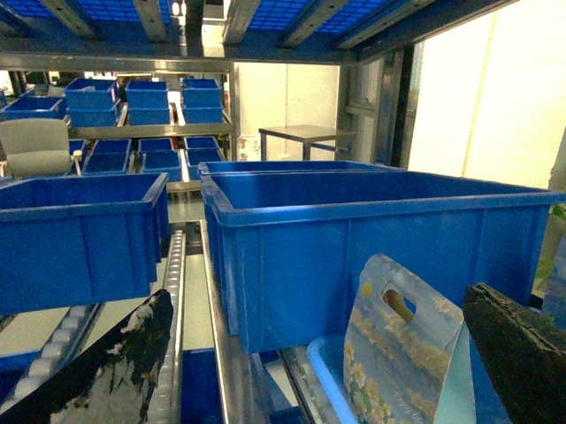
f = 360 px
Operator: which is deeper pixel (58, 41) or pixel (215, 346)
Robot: pixel (58, 41)
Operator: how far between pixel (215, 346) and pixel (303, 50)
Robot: 78.0 cm
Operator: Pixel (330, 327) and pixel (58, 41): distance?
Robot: 85.8 cm
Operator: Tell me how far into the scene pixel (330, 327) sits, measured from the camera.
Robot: 42.8 cm
